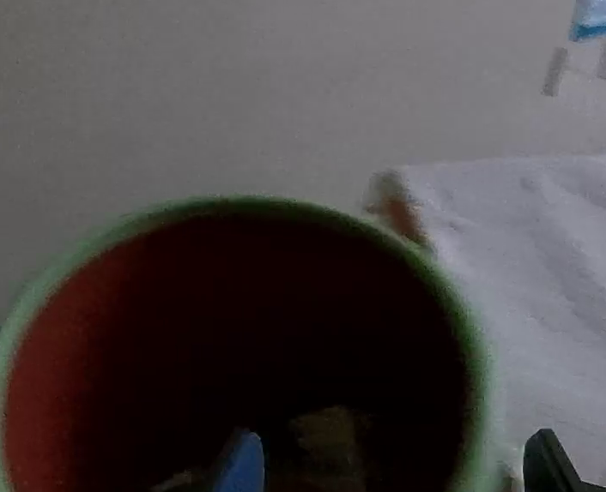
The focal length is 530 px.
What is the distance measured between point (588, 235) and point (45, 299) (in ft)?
1.051

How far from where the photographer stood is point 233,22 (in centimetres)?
37.4

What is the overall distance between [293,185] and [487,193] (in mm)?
230

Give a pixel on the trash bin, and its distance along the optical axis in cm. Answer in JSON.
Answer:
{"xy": [239, 211], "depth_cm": 29.3}

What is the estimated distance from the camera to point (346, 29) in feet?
1.432

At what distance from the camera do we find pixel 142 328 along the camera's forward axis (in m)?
0.311

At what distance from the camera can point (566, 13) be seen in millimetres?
596

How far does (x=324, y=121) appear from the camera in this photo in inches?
19.29

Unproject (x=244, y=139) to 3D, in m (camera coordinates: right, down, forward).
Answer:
(-0.052, -0.092, 0.449)

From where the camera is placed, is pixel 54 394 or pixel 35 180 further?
pixel 35 180

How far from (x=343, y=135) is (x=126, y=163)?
8.67 inches

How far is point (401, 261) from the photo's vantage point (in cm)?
25.6

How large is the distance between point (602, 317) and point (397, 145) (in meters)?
0.359

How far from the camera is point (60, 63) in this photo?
1.023 feet

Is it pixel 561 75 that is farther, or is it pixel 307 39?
pixel 561 75

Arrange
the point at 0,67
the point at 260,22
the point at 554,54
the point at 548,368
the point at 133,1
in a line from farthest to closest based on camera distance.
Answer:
1. the point at 554,54
2. the point at 260,22
3. the point at 133,1
4. the point at 0,67
5. the point at 548,368

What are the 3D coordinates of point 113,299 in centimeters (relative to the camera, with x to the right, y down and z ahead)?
(-11.0, 2.8, 29.2)

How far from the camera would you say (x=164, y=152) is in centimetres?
40.7
